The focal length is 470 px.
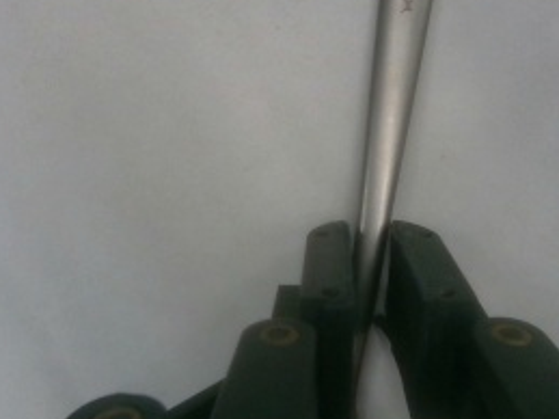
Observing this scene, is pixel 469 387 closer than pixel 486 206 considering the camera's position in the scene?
Yes

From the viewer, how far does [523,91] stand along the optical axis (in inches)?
4.18

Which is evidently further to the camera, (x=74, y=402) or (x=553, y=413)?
(x=74, y=402)

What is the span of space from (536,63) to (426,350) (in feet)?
0.257

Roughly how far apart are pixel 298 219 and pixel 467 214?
0.040 meters

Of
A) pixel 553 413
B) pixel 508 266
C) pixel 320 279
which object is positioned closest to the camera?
pixel 553 413

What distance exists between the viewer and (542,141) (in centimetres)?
10.5

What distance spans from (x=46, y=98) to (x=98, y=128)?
15 millimetres

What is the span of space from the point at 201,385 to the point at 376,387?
0.042 metres

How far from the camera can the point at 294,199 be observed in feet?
0.369

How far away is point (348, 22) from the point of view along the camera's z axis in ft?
0.368

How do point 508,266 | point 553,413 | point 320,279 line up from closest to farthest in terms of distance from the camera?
point 553,413 < point 320,279 < point 508,266

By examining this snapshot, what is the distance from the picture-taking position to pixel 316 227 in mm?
107

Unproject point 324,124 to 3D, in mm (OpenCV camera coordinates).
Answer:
(11, -20, 112)

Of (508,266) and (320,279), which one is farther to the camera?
(508,266)

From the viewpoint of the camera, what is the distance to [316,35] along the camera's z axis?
0.113 meters

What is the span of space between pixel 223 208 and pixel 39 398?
65mm

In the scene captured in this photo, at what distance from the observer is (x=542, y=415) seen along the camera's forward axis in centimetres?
4.7

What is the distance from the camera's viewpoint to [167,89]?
117 millimetres

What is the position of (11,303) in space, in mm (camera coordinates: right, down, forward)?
(-65, 23, 121)

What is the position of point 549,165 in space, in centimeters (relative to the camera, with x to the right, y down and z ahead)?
(6.4, -1.1, 10.5)

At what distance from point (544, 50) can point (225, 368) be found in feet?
0.352

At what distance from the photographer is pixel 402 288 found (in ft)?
0.260
